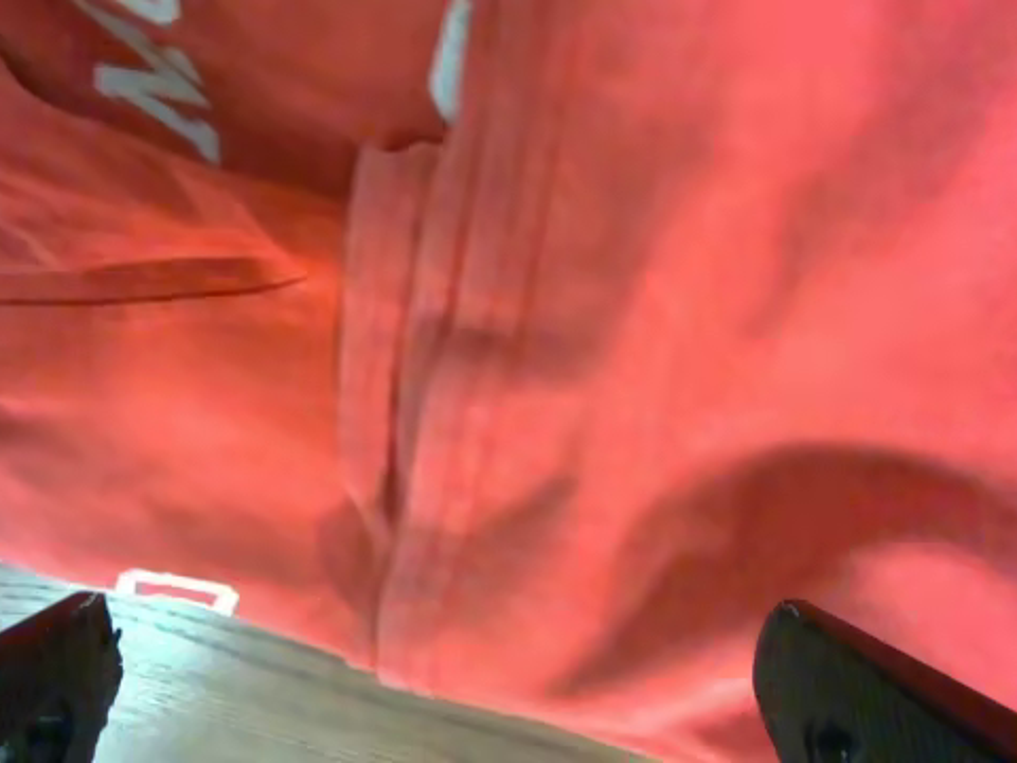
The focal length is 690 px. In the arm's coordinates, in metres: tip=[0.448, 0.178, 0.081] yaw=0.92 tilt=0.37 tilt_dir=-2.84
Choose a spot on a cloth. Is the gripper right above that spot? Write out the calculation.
Cloth: pixel (623, 380)
Going straight down, the gripper lands at: (532, 458)
Error right in the picture ≈ 0.020 m
Error up in the picture ≈ 0.020 m
Picture right, in the arm's axes = (cos(yaw), sin(yaw)) = (cos(0.92), sin(0.92)) = (0.606, 0.796)
Picture up, in the arm's axes = (-sin(yaw), cos(yaw)) = (-0.796, 0.606)
Move = error right × picture right + error up × picture up = 0.020 × (0.606, 0.796) + 0.020 × (-0.796, 0.606) = (-0.004, 0.028) m
Goal = tip + move = (0.448, 0.178) + (-0.004, 0.028) = (0.444, 0.206) m
Length of the move = √((-0.004)² + 0.028²) = 0.028 m
Lined up (within 0.02 m)? 0.028 ≥ 0.02, so no
